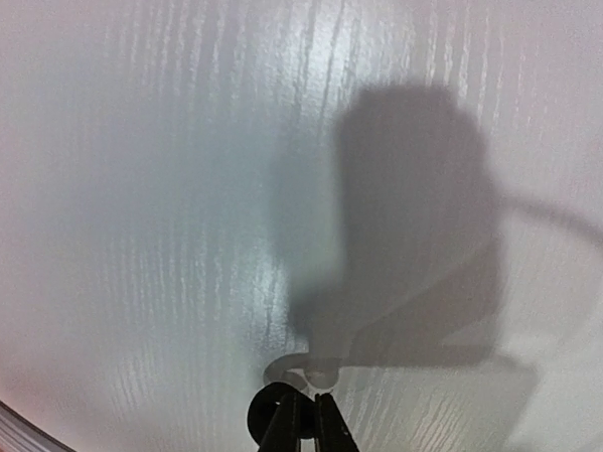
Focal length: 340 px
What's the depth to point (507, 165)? That's 77 millimetres.
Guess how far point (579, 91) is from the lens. Around 66 millimetres.
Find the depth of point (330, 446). 64 millimetres, roughly.
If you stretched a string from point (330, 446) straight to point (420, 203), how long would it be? Just about 62 millimetres.
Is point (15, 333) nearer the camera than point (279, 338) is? No.
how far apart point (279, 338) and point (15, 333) About 166 millimetres apart.
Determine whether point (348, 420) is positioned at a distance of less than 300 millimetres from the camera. Yes.
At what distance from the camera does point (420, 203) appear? Depth: 85 millimetres.
